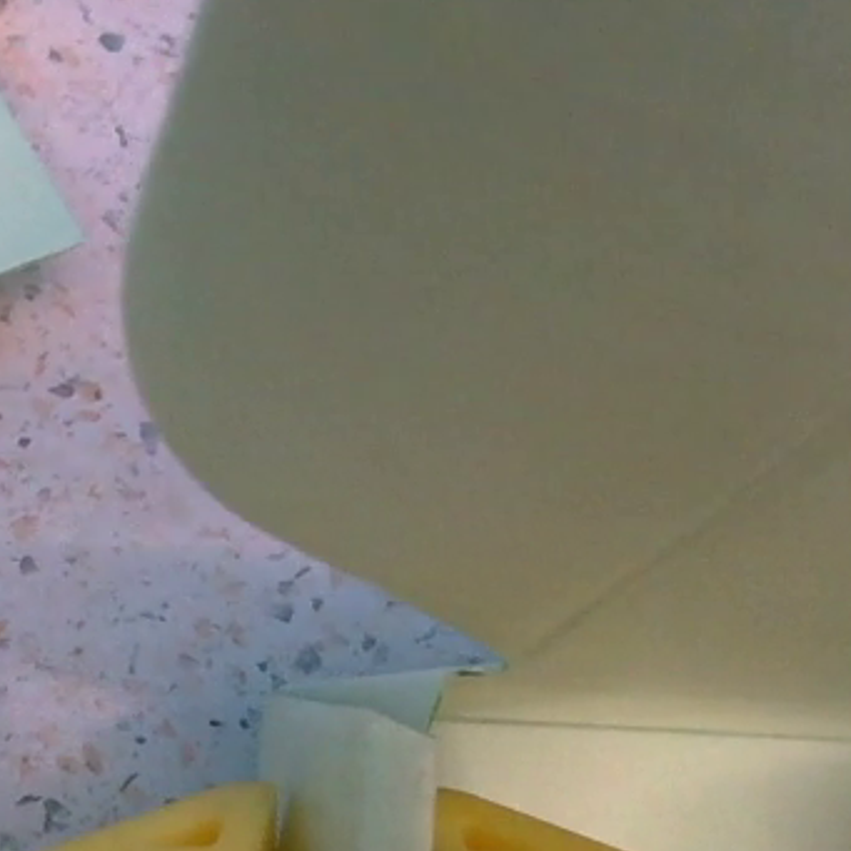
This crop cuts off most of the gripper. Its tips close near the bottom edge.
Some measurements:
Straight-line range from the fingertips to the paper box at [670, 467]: 0.048 m.
